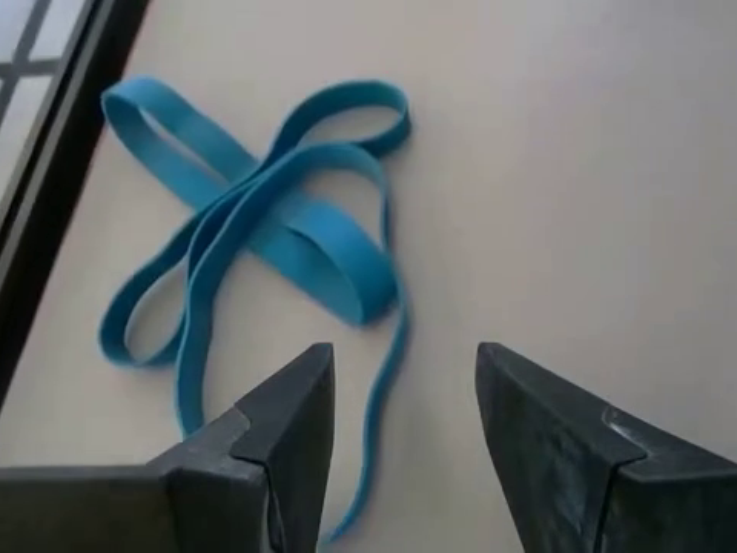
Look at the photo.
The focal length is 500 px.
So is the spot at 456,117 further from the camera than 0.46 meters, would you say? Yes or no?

no

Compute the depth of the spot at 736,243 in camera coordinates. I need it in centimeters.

Roughly 16.8 centimeters.

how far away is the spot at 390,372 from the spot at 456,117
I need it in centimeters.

Roughly 11.0 centimeters in a straight line.

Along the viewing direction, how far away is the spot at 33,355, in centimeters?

It's roughly 20.6 centimeters from the lens.

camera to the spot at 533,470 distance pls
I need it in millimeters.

Depth: 78 millimeters.

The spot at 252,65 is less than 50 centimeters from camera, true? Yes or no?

yes

